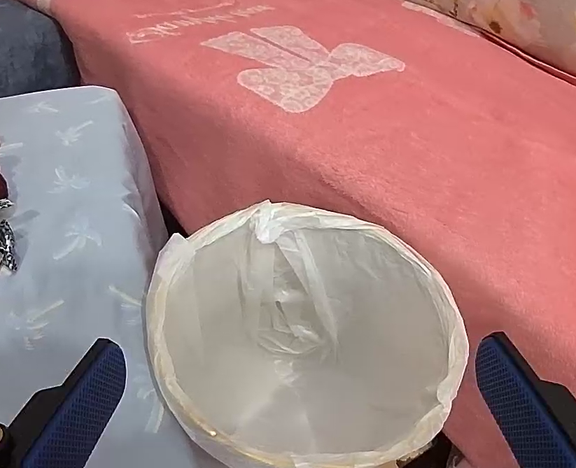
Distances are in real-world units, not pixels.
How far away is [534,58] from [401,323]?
0.738 metres

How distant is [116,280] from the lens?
333 mm

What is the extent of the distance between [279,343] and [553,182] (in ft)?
1.305

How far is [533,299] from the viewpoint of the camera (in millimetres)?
342

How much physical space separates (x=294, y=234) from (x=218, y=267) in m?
0.078

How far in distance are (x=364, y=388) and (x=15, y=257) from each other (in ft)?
1.274

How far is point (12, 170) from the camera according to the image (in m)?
0.399

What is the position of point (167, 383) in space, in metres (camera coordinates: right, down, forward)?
(-0.079, 0.097, 0.264)

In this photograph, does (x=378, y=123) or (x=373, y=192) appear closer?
(x=373, y=192)

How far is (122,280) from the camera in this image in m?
0.335

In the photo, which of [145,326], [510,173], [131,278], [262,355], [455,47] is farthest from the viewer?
[455,47]

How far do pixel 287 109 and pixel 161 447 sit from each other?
36.7 cm

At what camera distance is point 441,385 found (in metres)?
0.292

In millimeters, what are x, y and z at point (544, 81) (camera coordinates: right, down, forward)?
(496, -295, 698)

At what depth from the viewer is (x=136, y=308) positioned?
319 mm

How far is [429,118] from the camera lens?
518mm

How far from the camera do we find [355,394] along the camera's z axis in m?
0.473

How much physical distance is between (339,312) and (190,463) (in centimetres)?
26.0

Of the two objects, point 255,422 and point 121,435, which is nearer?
point 121,435

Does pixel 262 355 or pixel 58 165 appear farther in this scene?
pixel 262 355

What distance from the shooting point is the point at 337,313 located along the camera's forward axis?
470mm

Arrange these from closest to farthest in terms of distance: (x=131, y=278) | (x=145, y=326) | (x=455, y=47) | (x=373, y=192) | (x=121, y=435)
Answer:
1. (x=121, y=435)
2. (x=145, y=326)
3. (x=131, y=278)
4. (x=373, y=192)
5. (x=455, y=47)

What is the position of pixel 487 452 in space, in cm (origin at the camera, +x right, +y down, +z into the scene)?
(22.0, 24.6, 40.3)
